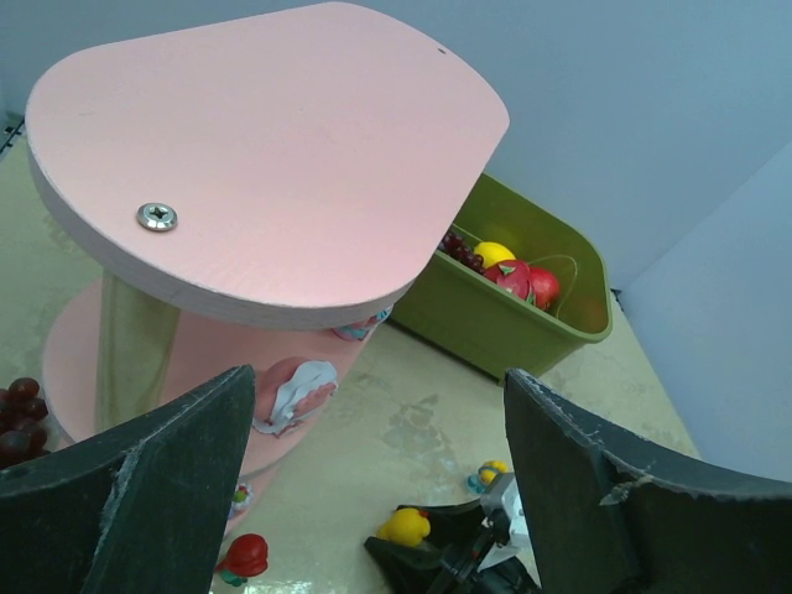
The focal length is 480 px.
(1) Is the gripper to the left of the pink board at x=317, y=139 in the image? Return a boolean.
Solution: false
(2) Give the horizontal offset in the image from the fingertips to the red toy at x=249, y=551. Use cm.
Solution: My estimate is 11.9 cm to the left.
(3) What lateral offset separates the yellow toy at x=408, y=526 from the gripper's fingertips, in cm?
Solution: That's 1.4 cm to the right.
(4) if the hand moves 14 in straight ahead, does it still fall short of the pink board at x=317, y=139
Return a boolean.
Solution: false
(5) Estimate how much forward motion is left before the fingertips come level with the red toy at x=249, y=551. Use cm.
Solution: Approx. 2.9 cm.
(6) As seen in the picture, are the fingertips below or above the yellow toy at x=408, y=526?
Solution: In the picture, the fingertips are above the yellow toy at x=408, y=526.
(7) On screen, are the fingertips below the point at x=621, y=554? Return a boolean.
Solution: False.
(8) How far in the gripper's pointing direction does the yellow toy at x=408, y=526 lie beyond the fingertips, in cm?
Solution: Close to 6.8 cm.
